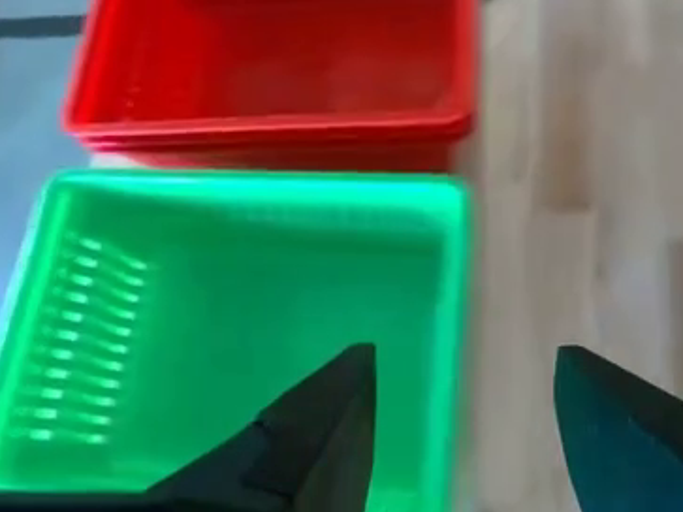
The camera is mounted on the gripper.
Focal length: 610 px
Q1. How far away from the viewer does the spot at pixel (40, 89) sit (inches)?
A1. 69.1 in.

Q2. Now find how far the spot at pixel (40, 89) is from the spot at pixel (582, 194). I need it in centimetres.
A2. 171.1 cm.

